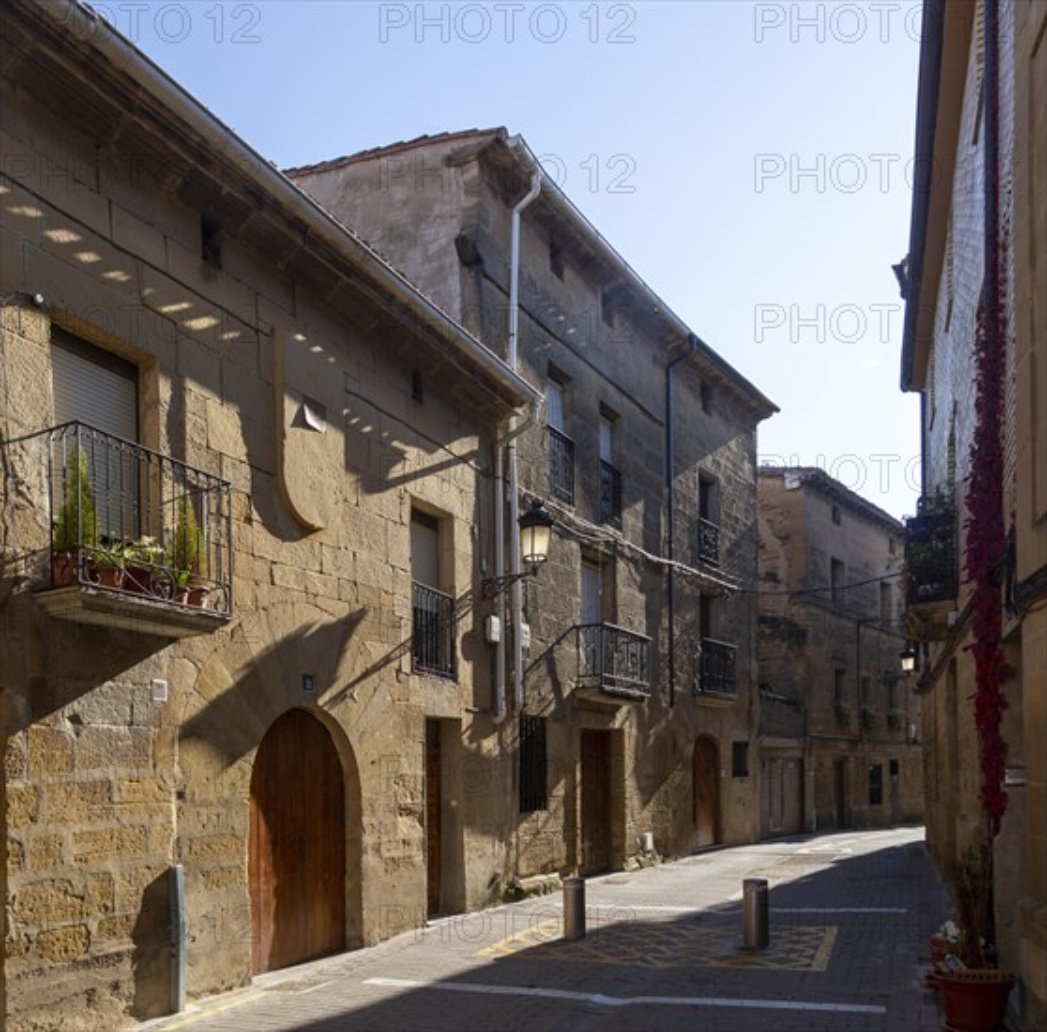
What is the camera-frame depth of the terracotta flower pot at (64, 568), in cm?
686.7
